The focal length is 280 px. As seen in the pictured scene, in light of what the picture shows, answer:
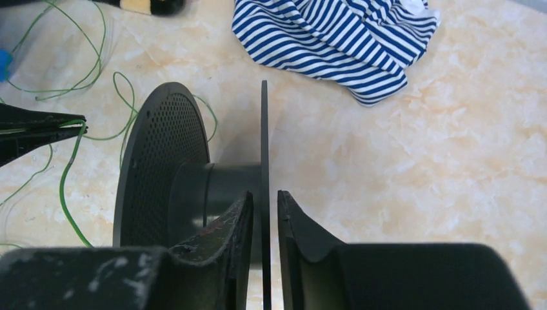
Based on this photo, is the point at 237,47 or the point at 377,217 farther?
the point at 237,47

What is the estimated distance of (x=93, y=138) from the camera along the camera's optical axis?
1.054 ft

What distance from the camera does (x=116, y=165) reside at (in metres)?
0.318

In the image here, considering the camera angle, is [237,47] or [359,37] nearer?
[359,37]

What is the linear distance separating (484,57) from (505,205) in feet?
0.596

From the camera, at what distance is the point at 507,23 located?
1.148 feet

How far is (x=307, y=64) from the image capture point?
300 mm

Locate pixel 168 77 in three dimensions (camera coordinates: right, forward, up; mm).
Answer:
(-126, 332, 94)

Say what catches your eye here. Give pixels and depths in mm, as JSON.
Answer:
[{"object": "striped cloth", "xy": [335, 39], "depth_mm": 293}]

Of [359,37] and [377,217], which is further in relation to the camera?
[377,217]

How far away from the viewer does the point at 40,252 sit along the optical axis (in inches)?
1.29

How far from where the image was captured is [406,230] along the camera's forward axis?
0.315 meters

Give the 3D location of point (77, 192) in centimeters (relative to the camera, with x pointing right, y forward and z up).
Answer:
(-22.2, 31.3, -4.1)

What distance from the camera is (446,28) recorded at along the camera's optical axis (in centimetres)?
34.7

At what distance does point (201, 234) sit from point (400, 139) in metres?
0.299

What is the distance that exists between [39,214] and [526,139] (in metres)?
0.574

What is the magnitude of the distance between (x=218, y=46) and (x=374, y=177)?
242 mm

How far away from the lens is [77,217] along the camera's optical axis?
0.310 metres
